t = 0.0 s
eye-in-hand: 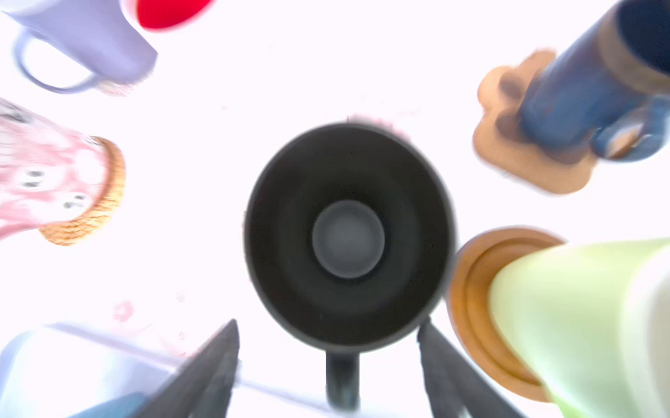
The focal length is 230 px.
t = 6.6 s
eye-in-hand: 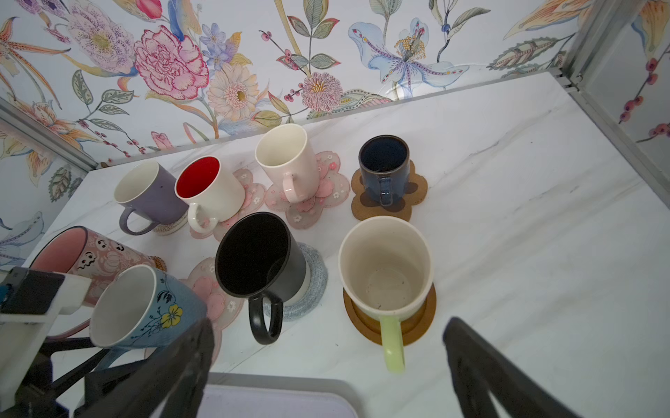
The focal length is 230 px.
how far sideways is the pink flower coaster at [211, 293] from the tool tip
Left 17.2 cm.
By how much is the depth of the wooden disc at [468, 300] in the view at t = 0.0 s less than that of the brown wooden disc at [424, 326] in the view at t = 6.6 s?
8.5 cm.
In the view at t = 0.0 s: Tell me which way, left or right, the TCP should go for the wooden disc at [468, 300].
Right.
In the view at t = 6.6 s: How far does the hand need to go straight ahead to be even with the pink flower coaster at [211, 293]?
About 20.0 cm.
